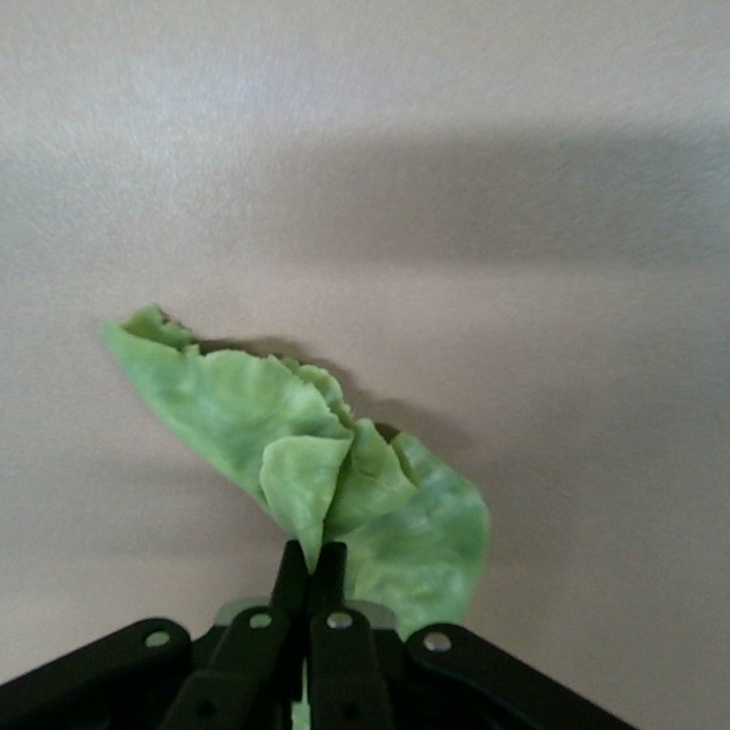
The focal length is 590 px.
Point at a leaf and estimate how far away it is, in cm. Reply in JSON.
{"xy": [317, 447], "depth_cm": 15.3}
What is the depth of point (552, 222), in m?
0.15
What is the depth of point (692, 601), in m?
0.18
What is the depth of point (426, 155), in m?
0.14
